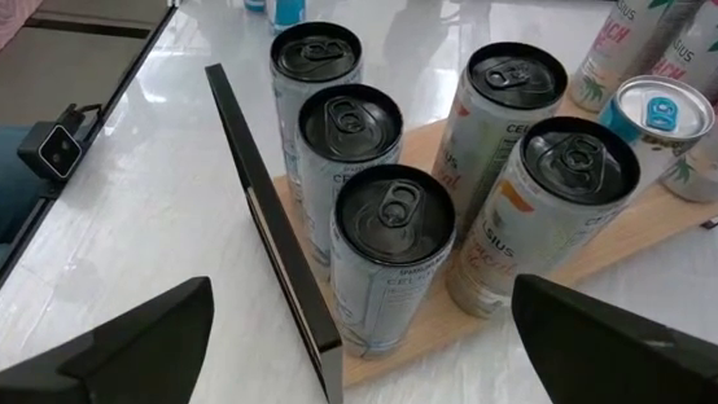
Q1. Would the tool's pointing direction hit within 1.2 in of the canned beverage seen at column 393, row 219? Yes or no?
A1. yes

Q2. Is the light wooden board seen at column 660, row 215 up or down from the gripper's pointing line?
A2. down

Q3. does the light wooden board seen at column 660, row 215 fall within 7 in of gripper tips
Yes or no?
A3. no

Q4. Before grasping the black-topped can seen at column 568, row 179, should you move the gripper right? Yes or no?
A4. yes

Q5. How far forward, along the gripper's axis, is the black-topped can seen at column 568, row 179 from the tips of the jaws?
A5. 10.0 cm

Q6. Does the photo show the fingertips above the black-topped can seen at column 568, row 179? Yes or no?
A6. no

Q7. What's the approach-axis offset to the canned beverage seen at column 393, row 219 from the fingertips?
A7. 8.3 cm

